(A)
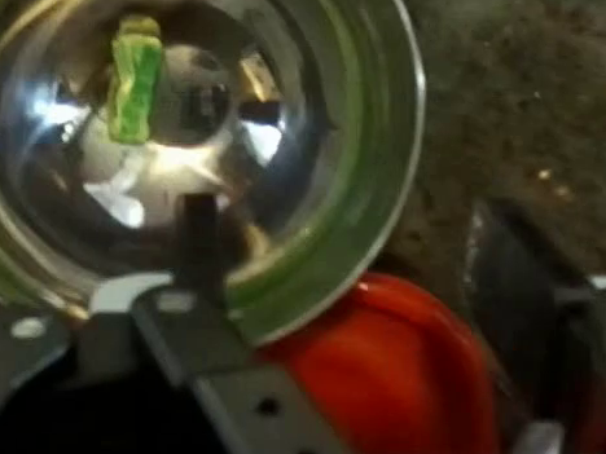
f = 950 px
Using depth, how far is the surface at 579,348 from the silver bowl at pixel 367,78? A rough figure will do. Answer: approx. 0.11 m
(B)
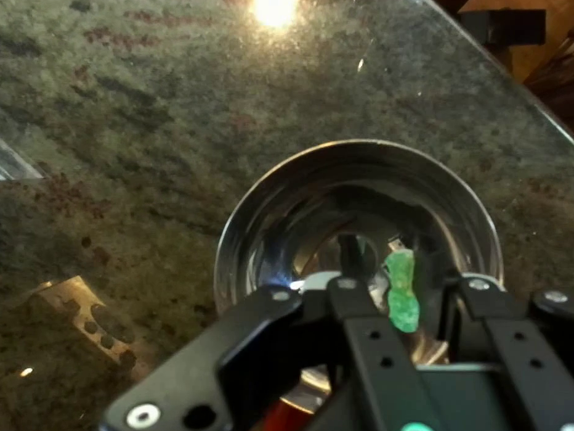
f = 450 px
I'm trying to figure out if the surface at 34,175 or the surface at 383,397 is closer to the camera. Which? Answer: the surface at 383,397
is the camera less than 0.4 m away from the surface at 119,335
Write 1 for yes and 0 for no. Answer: 1
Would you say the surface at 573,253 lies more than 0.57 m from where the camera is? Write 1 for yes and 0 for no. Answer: 0
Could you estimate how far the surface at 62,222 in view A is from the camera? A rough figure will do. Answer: approx. 0.24 m
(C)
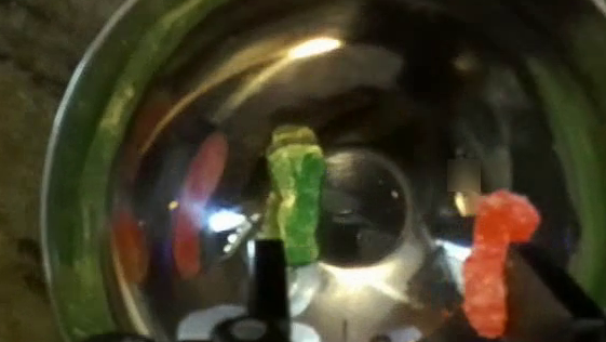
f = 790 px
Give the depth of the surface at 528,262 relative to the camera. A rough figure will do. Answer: approx. 0.16 m
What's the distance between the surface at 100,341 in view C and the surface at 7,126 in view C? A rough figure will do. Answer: approx. 0.12 m
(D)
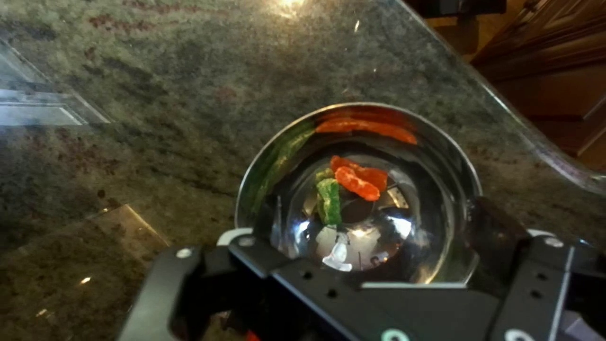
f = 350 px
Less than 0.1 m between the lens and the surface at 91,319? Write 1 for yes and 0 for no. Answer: 0
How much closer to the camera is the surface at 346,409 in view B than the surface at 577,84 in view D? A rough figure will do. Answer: 0.35 m
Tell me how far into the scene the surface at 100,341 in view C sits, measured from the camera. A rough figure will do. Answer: approx. 0.12 m
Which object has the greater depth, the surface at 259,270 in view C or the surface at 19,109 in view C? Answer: the surface at 19,109 in view C
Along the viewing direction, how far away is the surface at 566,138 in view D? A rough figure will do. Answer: approx. 0.36 m
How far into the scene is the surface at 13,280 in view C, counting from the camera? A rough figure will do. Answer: approx. 0.22 m
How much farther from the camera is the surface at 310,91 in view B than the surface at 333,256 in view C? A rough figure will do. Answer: 0.04 m
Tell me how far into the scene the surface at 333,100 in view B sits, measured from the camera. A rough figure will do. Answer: approx. 0.24 m
